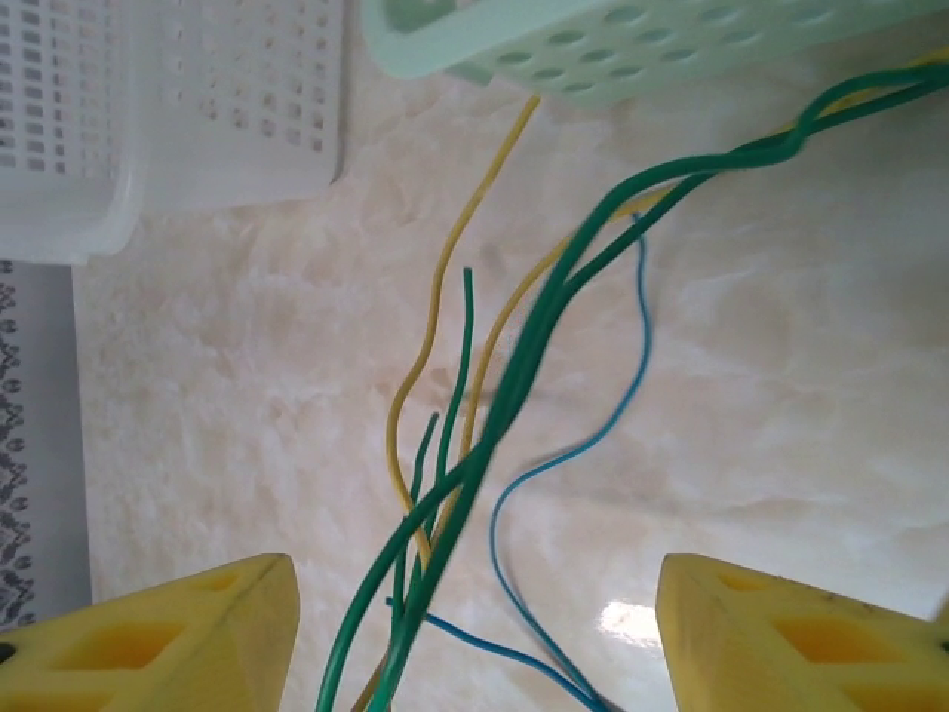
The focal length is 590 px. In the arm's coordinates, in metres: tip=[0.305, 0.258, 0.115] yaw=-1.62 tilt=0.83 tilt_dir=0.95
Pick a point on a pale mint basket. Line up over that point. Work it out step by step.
Pale mint basket: pixel (595, 52)
Spot straight below the gripper: (716, 471)
Offset right in the picture ~ -0.013 m
Offset up in the picture ~ 0.109 m
Picture right, in the arm's axes = (cos(yaw), sin(yaw)) = (cos(-1.62), sin(-1.62)) = (-0.049, -0.999)
Picture up, in the arm's axes = (-sin(yaw), cos(yaw)) = (0.999, -0.049)
Move = offset right * picture right + offset up * picture up = -0.013 * (-0.049, -0.999) + 0.109 * (0.999, -0.049) = (0.110, 0.008) m
Target = tip + move = (0.305, 0.258) + (0.110, 0.008) = (0.415, 0.266) m
Length of the move = sqrt(0.110**2 + 0.008**2) = 0.110 m
Lined up before moving (within 0.02 m)? 0.110 >= 0.02, so no
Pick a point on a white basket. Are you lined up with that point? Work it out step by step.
White basket: pixel (143, 104)
Spot straight below the gripper: (716, 471)
Offset right in the picture ~ -0.133 m
Offset up in the picture ~ 0.112 m
Picture right, in the arm's axes = (cos(yaw), sin(yaw)) = (cos(-1.62), sin(-1.62)) = (-0.049, -0.999)
Picture up, in the arm's axes = (-sin(yaw), cos(yaw)) = (0.999, -0.049)
Move = offset right * picture right + offset up * picture up = -0.133 * (-0.049, -0.999) + 0.112 * (0.999, -0.049) = (0.118, 0.127) m
Target = tip + move = (0.305, 0.258) + (0.118, 0.127) = (0.423, 0.385) m
Length of the move = sqrt(0.118**2 + 0.127**2) = 0.173 m
Lined up (within 0.02 m)? 0.173 >= 0.02, so no
